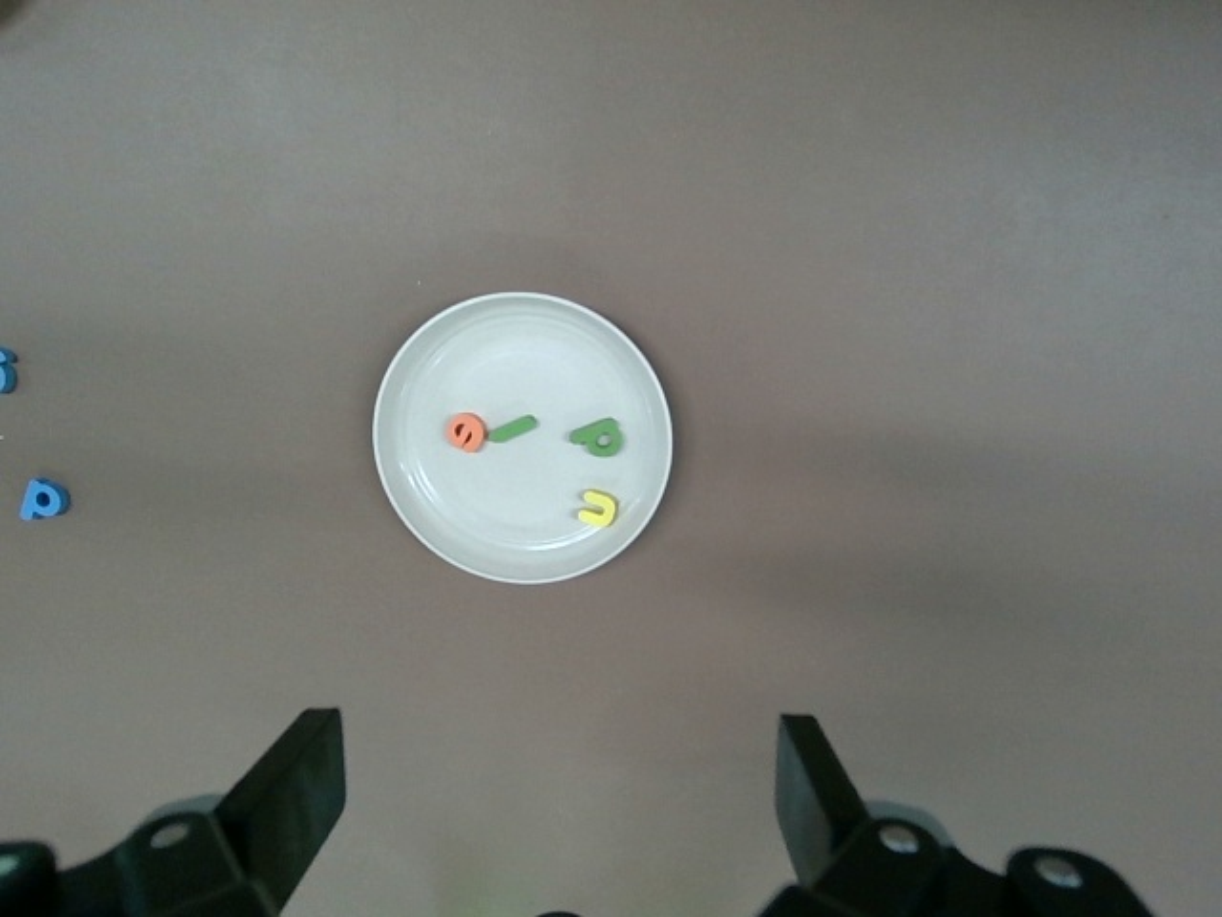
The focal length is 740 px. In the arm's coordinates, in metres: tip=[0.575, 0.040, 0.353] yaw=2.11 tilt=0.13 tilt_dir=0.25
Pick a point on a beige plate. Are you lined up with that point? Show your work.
Beige plate: pixel (478, 363)
Where the gripper would land: (612, 428)
Offset right in the picture ≈ -0.090 m
Offset up in the picture ≈ 0.044 m
Picture right, in the arm's axes = (cos(yaw), sin(yaw)) = (cos(2.11), sin(2.11)) = (-0.513, 0.858)
Picture up, in the arm's axes = (-sin(yaw), cos(yaw)) = (-0.858, -0.513)
Move = offset right · picture right + offset up · picture up = -0.090 · (-0.513, 0.858) + 0.044 · (-0.858, -0.513) = (0.008, -0.100) m
Target = tip + move = (0.575, 0.040) + (0.008, -0.100) = (0.583, -0.060) m
Length of the move = √(0.008² + (-0.100)²) = 0.100 m
Lined up (within 0.02 m)? 0.100 ≥ 0.02, so no
